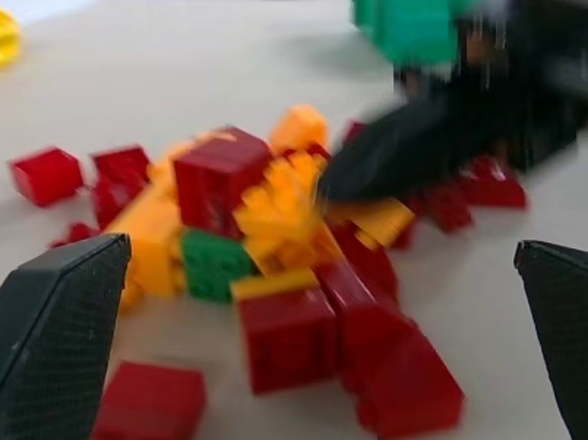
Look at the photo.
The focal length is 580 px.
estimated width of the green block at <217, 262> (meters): 0.03
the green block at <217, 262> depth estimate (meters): 0.24
